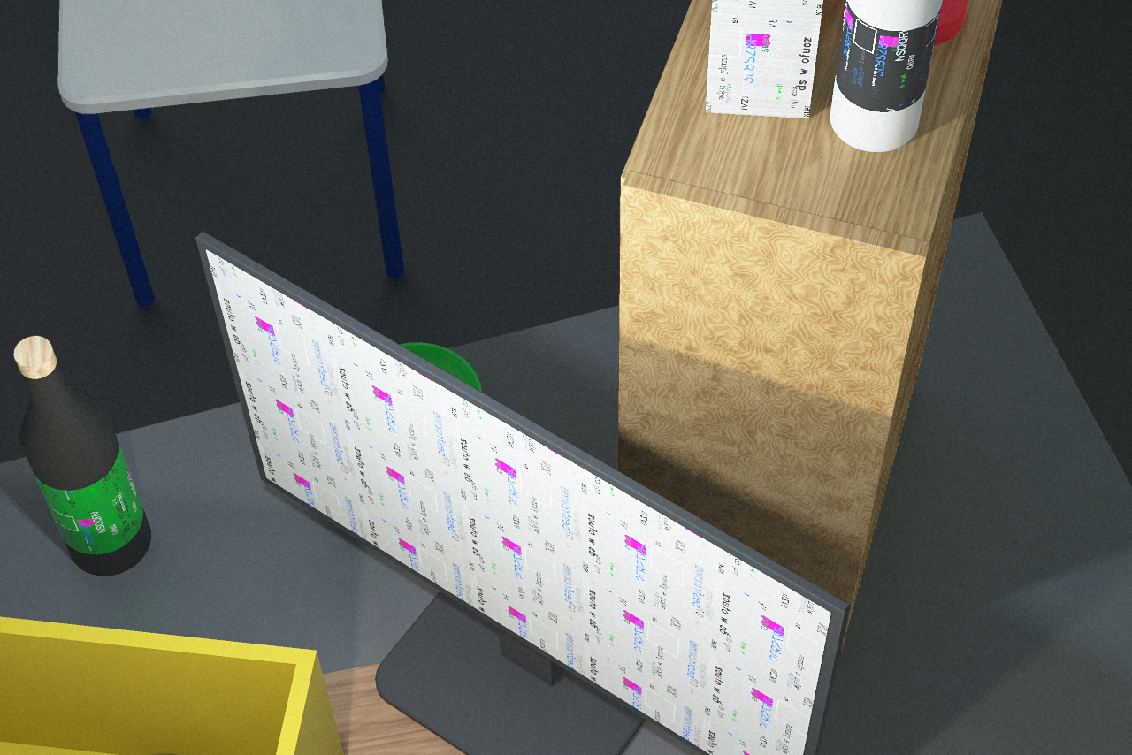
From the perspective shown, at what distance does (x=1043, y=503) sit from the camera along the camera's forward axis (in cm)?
184.9

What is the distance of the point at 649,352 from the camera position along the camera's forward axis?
4.862 feet

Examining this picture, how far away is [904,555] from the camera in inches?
71.66

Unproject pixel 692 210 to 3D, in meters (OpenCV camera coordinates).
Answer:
(0.084, -0.111, 1.333)

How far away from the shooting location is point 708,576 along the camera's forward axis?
138.4cm

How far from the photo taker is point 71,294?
3.04m

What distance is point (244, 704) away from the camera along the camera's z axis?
159.8 cm

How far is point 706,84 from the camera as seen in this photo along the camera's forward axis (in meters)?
1.39

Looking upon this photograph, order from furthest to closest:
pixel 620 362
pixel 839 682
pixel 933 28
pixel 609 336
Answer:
1. pixel 609 336
2. pixel 839 682
3. pixel 620 362
4. pixel 933 28

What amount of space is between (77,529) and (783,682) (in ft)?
2.20

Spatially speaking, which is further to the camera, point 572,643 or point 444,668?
point 444,668

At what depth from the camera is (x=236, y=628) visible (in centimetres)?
179.0

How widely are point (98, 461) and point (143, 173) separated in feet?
5.14

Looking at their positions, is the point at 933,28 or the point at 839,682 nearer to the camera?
the point at 933,28

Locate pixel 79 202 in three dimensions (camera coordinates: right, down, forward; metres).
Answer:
(-0.765, -0.274, 3.145)

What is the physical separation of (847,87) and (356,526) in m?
0.63

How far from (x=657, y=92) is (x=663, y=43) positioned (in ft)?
6.47
